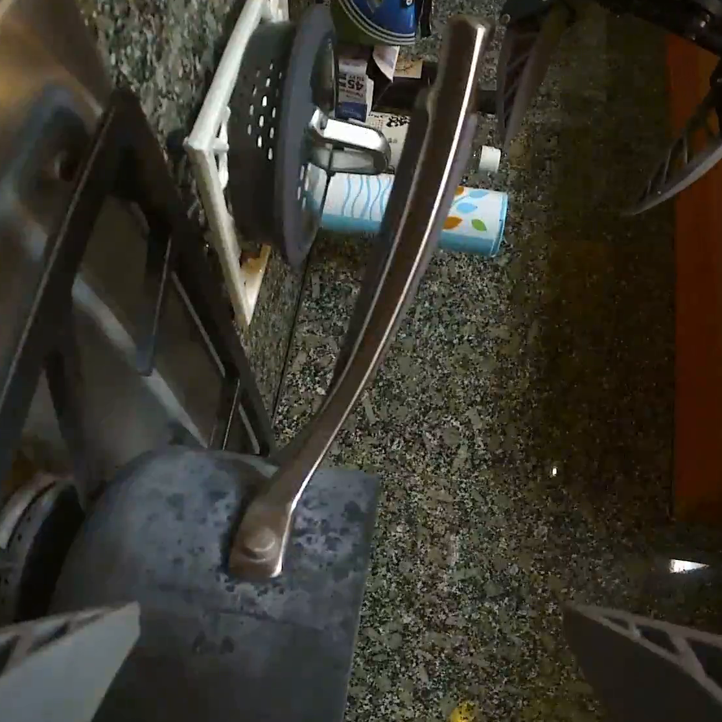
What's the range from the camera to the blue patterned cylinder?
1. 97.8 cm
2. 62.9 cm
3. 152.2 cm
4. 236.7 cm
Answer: 2.
